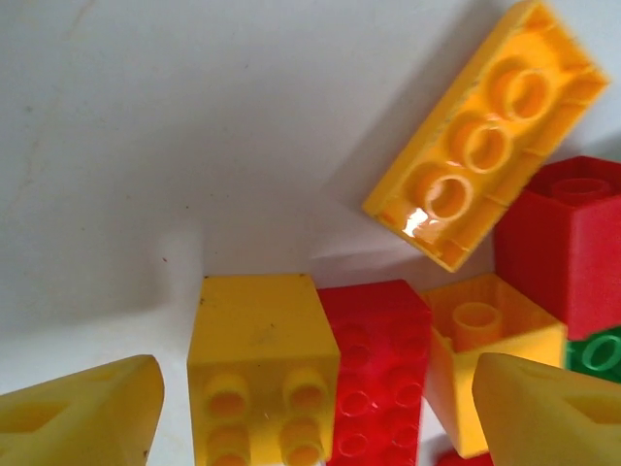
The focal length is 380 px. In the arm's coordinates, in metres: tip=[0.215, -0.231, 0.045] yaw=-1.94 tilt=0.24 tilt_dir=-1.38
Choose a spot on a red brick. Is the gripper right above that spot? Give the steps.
Red brick: at (374, 374)
Spot straight below the gripper: (317, 374)
Gap right in the image ≈ 0.018 m
Gap up in the image ≈ -0.009 m
Image right, in the arm's axes = (cos(yaw), sin(yaw)) = (cos(-1.94), sin(-1.94)) = (-0.361, -0.933)
Image up, in the arm's axes = (-sin(yaw), cos(yaw)) = (0.933, -0.361)
Move = gap right × image right + gap up × image up = 0.018 × (-0.361, -0.933) + (-0.009) × (0.933, -0.361) = (-0.015, -0.014) m
Target = tip + move = (0.215, -0.231) + (-0.015, -0.014) = (0.200, -0.245) m
Length of the move = √((-0.015)² + (-0.014)²) = 0.021 m
Lined up (within 0.02 m)? 0.021 ≥ 0.02, so no
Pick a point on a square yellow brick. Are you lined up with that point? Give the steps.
Square yellow brick: at (262, 364)
Spot straight below the gripper: (317, 374)
Gap right in the image ≈ -0.012 m
Gap up in the image ≈ 0.012 m
Image right, in the arm's axes = (cos(yaw), sin(yaw)) = (cos(-1.94), sin(-1.94)) = (-0.361, -0.933)
Image up, in the arm's axes = (-sin(yaw), cos(yaw)) = (0.933, -0.361)
Move = gap right × image right + gap up × image up = -0.012 × (-0.361, -0.933) + 0.012 × (0.933, -0.361) = (0.016, 0.007) m
Target = tip + move = (0.215, -0.231) + (0.016, 0.007) = (0.231, -0.224) m
Length of the move = √(0.016² + 0.007²) = 0.017 m
Lined up (within 0.02 m)? 0.017 < 0.02, so yes
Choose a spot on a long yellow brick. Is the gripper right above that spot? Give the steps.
Long yellow brick: at (495, 131)
Spot straight below the gripper: (317, 374)
Gap right in the image ≈ 0.052 m
Gap up in the image ≈ 0.055 m
Image right, in the arm's axes = (cos(yaw), sin(yaw)) = (cos(-1.94), sin(-1.94)) = (-0.361, -0.933)
Image up, in the arm's axes = (-sin(yaw), cos(yaw)) = (0.933, -0.361)
Move = gap right × image right + gap up × image up = 0.052 × (-0.361, -0.933) + 0.055 × (0.933, -0.361) = (0.033, -0.068) m
Target = tip + move = (0.215, -0.231) + (0.033, -0.068) = (0.248, -0.299) m
Length of the move = √(0.033² + (-0.068)²) = 0.076 m
Lined up (within 0.02 m)? 0.076 ≥ 0.02, so no
